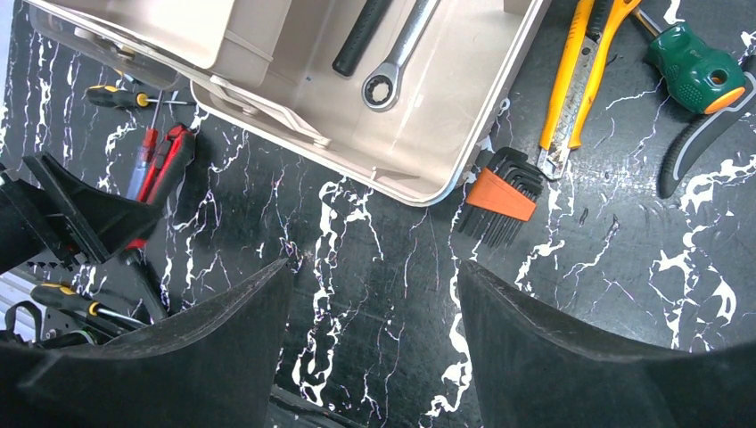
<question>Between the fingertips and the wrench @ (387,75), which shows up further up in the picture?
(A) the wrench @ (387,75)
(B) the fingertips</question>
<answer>A</answer>
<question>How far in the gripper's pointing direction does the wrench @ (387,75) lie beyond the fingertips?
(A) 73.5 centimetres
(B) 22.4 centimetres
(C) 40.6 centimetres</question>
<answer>B</answer>
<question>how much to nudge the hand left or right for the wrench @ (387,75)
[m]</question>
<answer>0.018 metres to the right</answer>
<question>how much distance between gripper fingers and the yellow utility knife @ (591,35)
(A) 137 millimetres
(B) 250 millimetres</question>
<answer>B</answer>
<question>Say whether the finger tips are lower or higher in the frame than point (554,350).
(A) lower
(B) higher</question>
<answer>B</answer>
